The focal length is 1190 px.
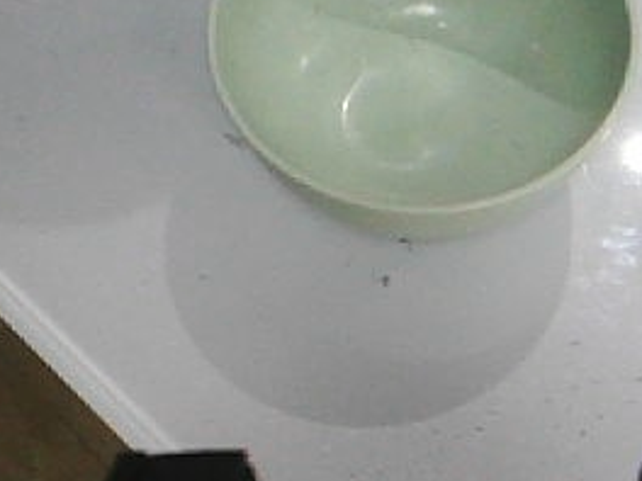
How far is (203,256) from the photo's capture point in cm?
40.1

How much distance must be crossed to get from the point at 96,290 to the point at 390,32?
0.434ft

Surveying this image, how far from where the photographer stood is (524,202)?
341 mm

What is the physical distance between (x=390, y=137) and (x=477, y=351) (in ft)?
0.259

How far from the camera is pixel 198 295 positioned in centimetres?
39.5

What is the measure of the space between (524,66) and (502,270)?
7.1 cm

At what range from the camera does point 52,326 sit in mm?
394

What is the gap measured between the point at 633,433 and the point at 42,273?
197mm

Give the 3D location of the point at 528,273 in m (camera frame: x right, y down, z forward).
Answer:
(0.069, 0.011, 0.391)

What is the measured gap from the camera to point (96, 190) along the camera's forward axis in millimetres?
415

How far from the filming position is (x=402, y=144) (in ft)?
1.324

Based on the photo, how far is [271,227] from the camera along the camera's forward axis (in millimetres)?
404

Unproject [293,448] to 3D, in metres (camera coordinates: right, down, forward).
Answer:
(-0.008, 0.064, 0.370)

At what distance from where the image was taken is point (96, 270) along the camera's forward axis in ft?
1.316

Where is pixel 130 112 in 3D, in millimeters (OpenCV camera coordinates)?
(-67, -45, 428)

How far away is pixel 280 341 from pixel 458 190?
0.076 metres

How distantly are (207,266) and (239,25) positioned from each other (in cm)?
8.1

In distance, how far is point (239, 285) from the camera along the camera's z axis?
1.298ft
